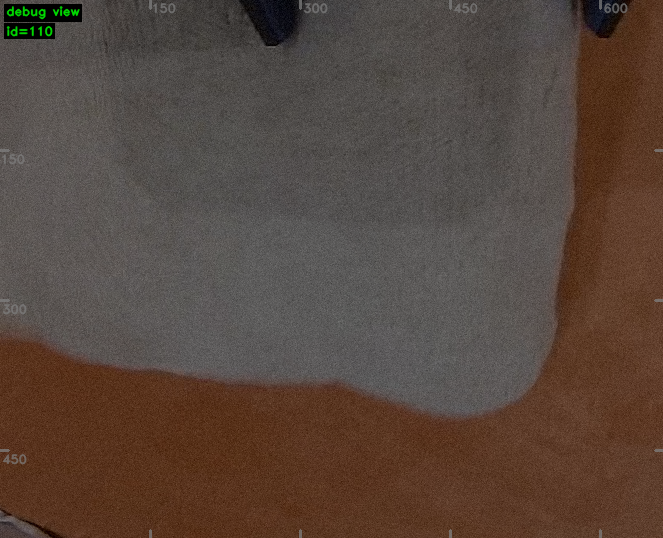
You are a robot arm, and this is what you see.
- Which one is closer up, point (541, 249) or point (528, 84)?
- point (528, 84)
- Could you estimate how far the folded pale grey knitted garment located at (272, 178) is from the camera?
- approximately 5.7 in
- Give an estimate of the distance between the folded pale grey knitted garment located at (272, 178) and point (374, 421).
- approximately 7.3 in
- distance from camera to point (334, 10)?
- approximately 4.5 in
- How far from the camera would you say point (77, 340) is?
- approximately 8.5 in
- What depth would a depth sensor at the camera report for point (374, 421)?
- approximately 11.4 in
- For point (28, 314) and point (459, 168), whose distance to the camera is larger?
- point (28, 314)
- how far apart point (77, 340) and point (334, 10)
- approximately 7.1 in
